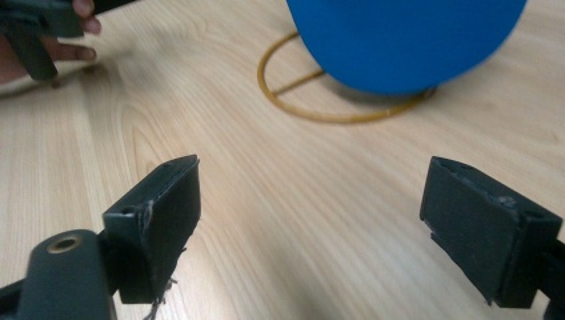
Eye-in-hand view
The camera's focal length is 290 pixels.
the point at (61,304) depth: 0.046 metres.
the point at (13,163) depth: 0.234 metres.
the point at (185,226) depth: 0.085 metres.
